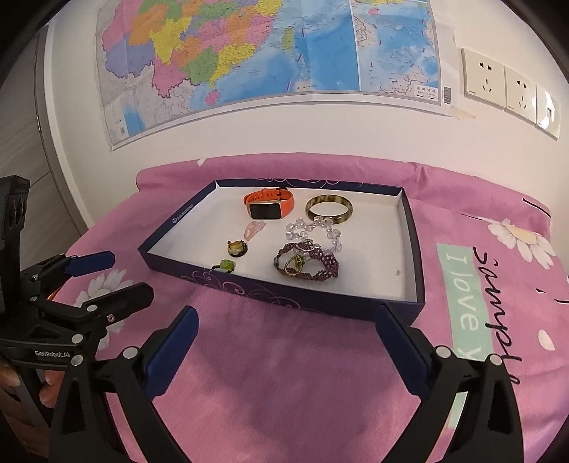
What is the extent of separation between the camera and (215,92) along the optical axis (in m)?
0.33

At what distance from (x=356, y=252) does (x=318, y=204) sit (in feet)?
0.34

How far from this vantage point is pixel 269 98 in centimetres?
31.9

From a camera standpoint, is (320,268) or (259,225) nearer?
(320,268)

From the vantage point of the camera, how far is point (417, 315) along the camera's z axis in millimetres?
136

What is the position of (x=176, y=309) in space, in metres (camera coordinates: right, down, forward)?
(-0.108, 0.061, 0.189)

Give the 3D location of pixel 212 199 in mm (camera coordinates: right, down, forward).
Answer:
(-122, -78, 342)

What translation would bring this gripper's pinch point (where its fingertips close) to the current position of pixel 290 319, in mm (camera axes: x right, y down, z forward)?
(3, 23, 42)

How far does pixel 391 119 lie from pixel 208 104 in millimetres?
345

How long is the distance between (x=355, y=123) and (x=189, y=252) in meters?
0.32

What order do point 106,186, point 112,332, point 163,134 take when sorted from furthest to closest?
point 106,186, point 163,134, point 112,332

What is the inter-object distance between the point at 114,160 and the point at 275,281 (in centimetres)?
79.1

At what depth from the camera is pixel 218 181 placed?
34.6 centimetres

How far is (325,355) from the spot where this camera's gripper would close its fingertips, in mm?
53

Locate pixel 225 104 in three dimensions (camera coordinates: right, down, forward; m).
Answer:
(-0.117, -0.276, 0.346)

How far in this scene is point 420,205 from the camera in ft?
0.86

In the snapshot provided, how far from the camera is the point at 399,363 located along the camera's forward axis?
75mm

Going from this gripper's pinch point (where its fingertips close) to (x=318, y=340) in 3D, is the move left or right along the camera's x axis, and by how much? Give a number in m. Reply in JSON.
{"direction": "right", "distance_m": 0.024}

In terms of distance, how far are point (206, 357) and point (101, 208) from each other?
3.800 feet

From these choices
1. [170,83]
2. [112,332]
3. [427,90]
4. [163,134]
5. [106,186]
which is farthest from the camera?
[106,186]

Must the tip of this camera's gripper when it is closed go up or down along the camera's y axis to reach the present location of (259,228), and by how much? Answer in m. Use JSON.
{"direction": "up", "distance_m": 0.058}

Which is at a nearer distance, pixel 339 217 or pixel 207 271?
pixel 207 271

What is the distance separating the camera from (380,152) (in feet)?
1.03

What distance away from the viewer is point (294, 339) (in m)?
0.16

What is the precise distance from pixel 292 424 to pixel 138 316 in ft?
0.60

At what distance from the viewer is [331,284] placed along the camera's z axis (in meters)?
0.19

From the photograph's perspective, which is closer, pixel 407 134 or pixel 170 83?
pixel 407 134
